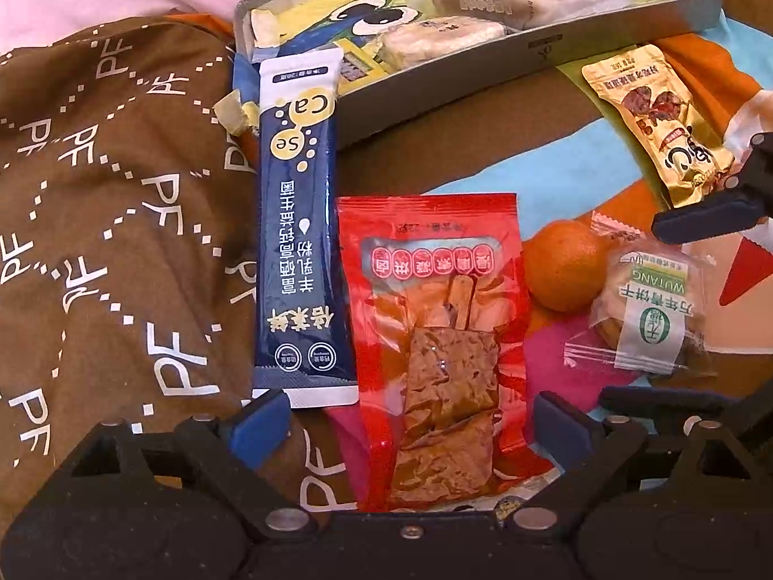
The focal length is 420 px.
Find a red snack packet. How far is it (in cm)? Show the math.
Location: (433, 267)
Endpoints: (356, 354), (522, 341)
Size in the image = sqrt((522 - 356)^2 + (354 - 341)^2) = 167 px
Real size ≈ 6.5 cm
Depth = focal length * real size / size in the image = 420 * 6.5 / 167 = 16.3 cm
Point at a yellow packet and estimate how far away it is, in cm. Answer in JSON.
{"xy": [637, 81], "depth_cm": 20.0}
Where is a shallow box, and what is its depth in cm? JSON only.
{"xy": [393, 99], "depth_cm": 20.4}
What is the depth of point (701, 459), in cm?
7.2
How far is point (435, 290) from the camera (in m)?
0.171
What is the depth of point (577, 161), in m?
0.194
